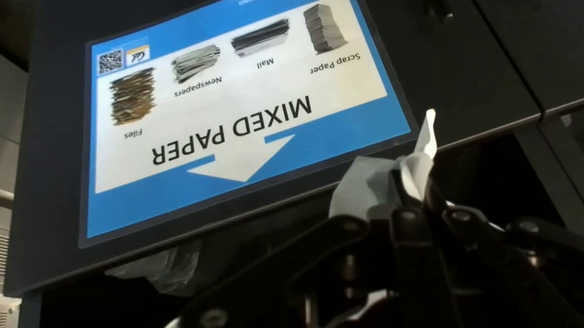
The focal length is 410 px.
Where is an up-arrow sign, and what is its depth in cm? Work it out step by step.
Position in the image: (242, 98)
Opposite edges: (88, 139), (376, 45)
Size in the image = √((376 - 88)² + (139 - 45)²) = 303 px
Actual size ≈ 28.3 cm
Distance = focal length × actual size / size in the image = 410 × 28.3 / 303 = 38.3 cm
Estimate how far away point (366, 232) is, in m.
0.117
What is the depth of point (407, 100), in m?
0.342
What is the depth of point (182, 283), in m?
0.494
